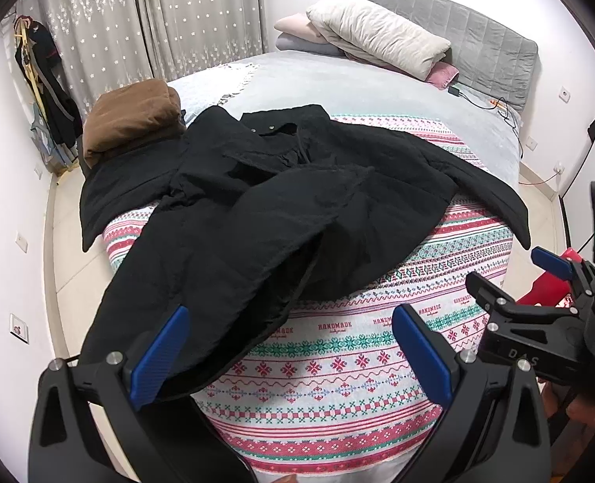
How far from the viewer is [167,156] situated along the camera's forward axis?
0.427 metres

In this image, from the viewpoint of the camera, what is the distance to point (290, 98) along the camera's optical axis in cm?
66.4

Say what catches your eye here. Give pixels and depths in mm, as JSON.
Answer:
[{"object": "bed", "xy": [338, 423], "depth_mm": 204}]

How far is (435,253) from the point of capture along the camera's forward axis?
1.136 feet

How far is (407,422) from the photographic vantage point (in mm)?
198

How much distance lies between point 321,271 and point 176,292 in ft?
0.603

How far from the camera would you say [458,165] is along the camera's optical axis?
1.409ft

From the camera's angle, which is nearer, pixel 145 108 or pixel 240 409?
pixel 240 409

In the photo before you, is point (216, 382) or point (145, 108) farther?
point (145, 108)

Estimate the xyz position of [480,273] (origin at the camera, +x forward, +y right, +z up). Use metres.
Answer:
(0.322, 0.314, -0.053)

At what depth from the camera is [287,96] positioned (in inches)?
26.88

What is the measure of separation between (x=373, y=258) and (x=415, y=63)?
1.259m

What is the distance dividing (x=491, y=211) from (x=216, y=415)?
1.988 ft

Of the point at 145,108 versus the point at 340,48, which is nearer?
the point at 145,108

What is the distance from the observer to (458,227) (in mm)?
378

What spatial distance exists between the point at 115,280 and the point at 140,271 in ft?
0.131

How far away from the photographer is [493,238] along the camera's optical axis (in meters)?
0.363

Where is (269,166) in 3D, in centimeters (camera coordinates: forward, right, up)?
(36.4, -4.4, 11.8)
